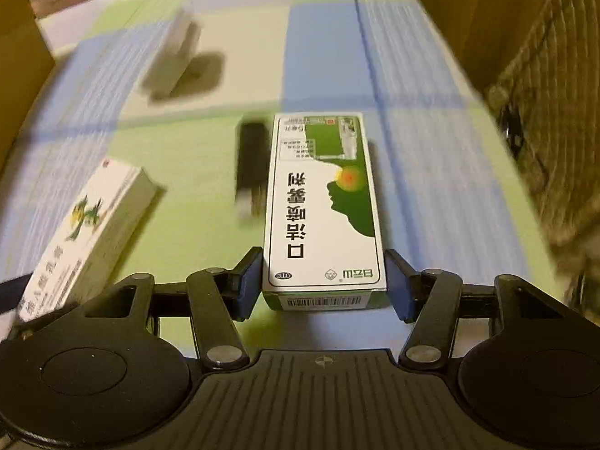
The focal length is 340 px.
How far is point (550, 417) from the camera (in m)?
0.034
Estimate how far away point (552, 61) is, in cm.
56.8
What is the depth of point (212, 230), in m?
0.196
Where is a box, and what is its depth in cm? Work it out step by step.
Pixel: (323, 246)
Opposite edges: (266, 212), (377, 212)
Size in pixels = 377 - 266 = 111 px
Physical size: about 4.8 cm
Distance from the camera = focal length * physical size / size in pixels = 340 * 4.8 / 111 = 14.7 cm
